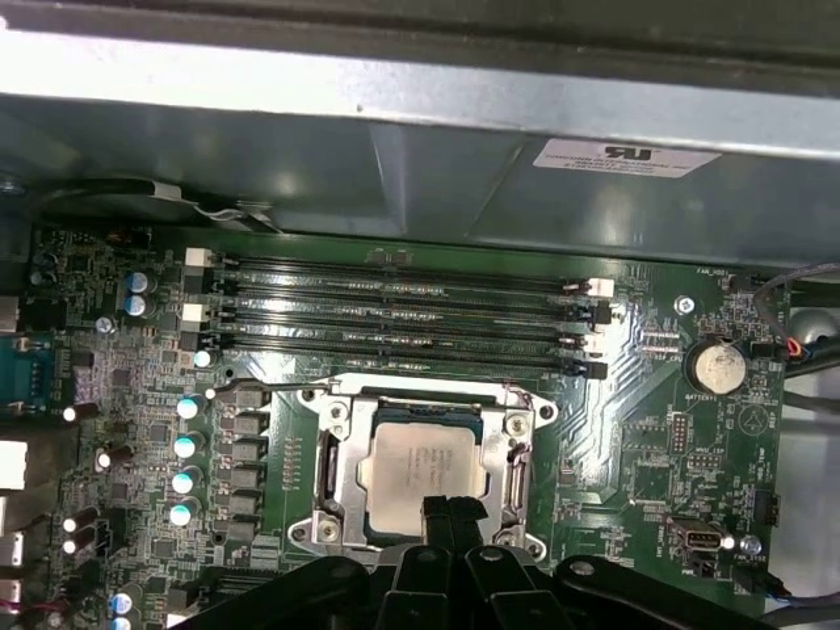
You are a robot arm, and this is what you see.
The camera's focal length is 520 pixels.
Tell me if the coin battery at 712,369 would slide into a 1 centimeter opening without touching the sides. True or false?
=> false
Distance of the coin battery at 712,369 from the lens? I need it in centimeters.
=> 20.2 centimeters
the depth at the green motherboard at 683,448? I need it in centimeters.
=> 20.8 centimeters
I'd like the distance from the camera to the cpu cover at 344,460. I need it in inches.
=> 7.9 inches
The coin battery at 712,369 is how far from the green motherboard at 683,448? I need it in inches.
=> 1.3 inches
